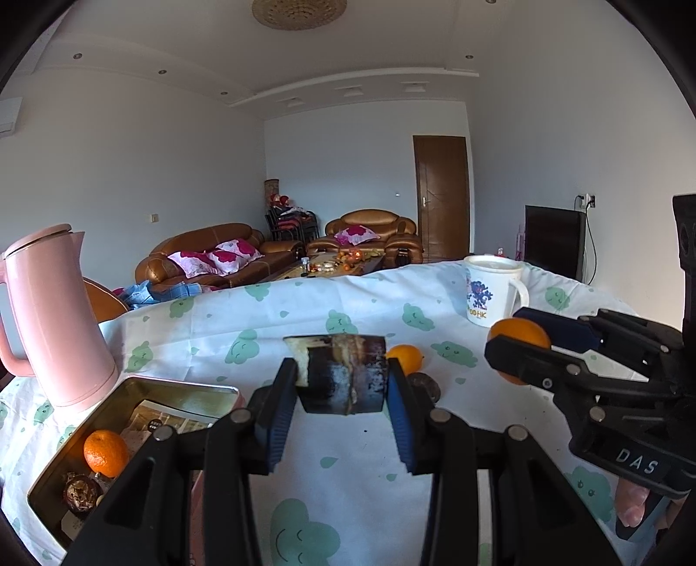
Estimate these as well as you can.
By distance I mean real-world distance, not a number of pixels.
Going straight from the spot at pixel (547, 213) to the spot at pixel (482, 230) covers 2.4 m.
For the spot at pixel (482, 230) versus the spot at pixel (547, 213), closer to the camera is the spot at pixel (547, 213).
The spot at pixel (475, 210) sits 3.7 m from the camera.
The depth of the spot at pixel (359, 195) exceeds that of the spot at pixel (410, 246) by 0.8 m.
